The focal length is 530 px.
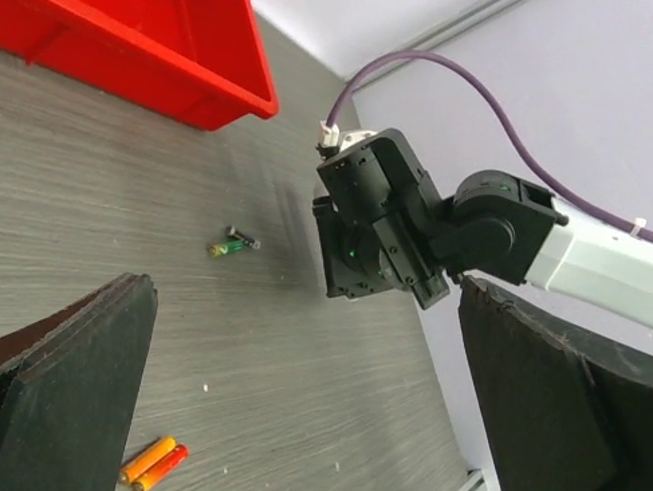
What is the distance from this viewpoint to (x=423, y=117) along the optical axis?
0.954 m

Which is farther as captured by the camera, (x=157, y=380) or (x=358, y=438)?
(x=358, y=438)

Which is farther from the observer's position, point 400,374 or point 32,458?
point 400,374

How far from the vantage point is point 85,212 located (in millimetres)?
366

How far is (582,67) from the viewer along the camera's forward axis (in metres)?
0.832

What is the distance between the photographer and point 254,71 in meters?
0.519

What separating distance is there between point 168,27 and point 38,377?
1.692 feet

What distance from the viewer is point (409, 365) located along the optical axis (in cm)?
76.2

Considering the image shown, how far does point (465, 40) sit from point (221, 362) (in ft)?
2.508

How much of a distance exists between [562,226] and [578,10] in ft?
2.196

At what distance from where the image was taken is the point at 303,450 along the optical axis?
48.6 cm

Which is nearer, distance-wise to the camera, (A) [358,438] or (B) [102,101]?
(B) [102,101]

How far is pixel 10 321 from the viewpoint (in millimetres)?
296

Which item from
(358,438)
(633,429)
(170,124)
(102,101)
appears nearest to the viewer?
(633,429)

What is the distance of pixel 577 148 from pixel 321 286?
48.8 centimetres

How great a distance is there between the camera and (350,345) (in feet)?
2.076

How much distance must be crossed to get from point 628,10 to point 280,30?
54.9 cm

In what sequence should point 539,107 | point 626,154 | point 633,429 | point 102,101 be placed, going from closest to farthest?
point 633,429
point 102,101
point 626,154
point 539,107

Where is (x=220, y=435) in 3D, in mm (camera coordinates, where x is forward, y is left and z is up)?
(404, 81, -144)

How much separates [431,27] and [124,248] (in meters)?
0.764

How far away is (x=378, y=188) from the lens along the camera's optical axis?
0.385 metres

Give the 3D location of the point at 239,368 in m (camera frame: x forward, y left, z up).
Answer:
(0.449, 0.074, -0.104)

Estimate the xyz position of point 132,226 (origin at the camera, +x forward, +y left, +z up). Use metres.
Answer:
(0.400, 0.149, 0.015)
